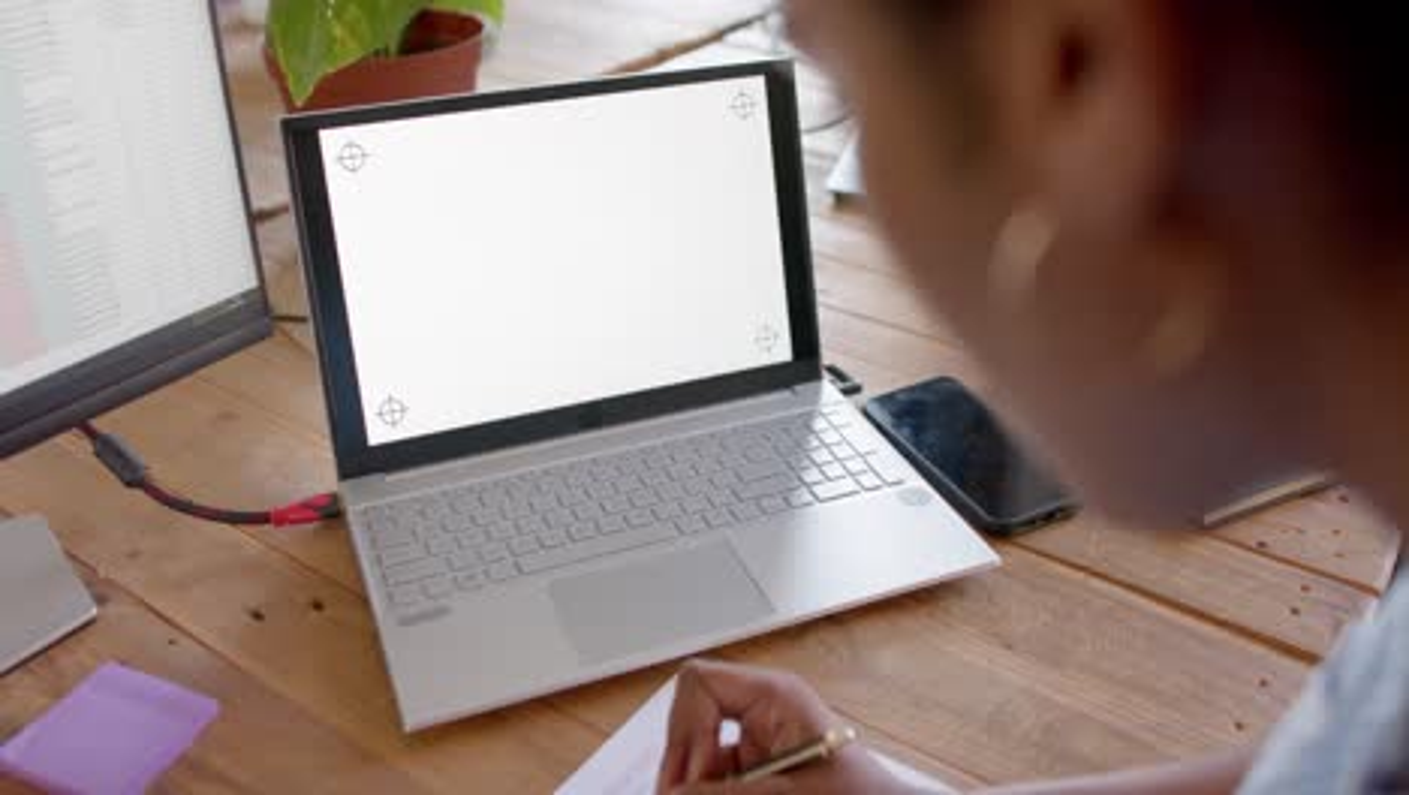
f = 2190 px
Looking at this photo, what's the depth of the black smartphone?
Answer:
134 cm
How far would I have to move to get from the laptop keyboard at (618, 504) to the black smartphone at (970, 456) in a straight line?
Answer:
22 cm
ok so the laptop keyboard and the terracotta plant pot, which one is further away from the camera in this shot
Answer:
The terracotta plant pot
